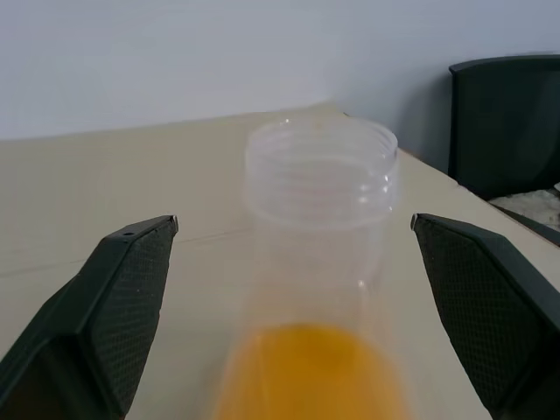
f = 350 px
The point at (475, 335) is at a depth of 7.1 cm.
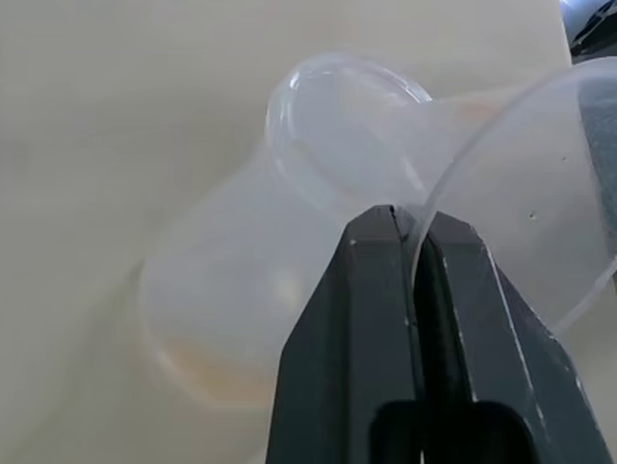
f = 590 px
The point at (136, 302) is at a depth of 22.2 cm.
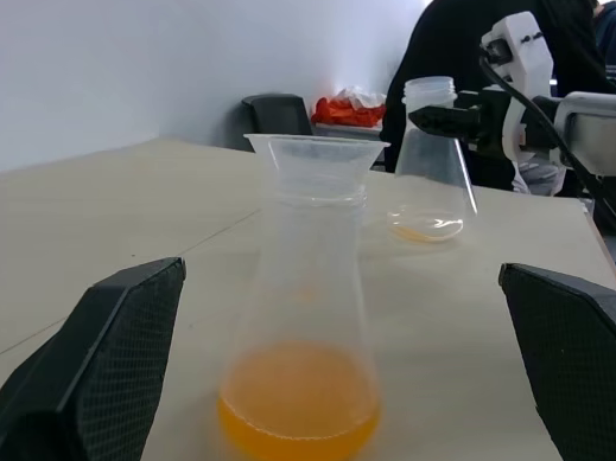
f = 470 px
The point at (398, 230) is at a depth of 50.9 cm.
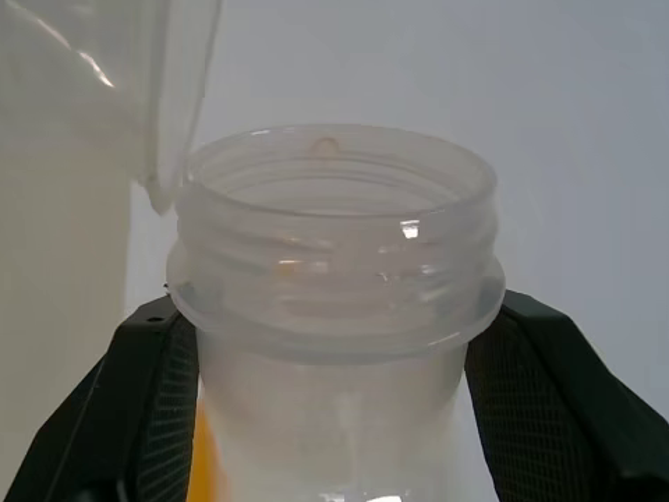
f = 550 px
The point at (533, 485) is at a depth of 7.2 cm.
